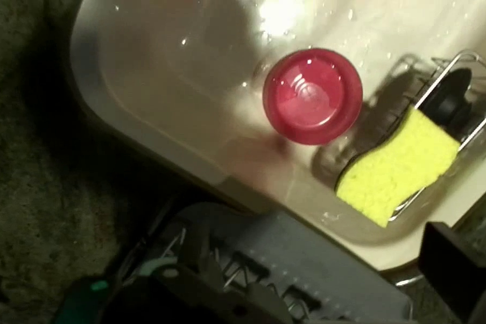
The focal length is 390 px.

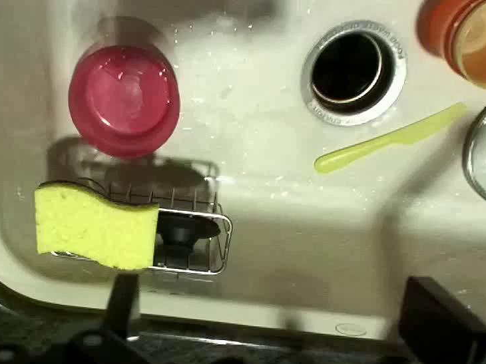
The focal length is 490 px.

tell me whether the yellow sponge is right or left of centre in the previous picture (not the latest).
Right.
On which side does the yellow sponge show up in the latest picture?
Left.
